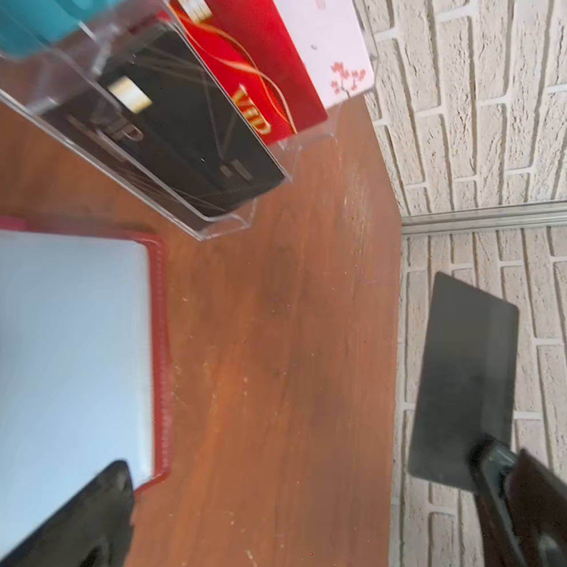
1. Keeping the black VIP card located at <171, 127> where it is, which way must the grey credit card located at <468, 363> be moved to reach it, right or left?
Left.
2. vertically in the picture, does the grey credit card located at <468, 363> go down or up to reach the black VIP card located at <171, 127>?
Up.
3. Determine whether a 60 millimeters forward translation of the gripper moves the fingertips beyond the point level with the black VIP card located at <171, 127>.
No.
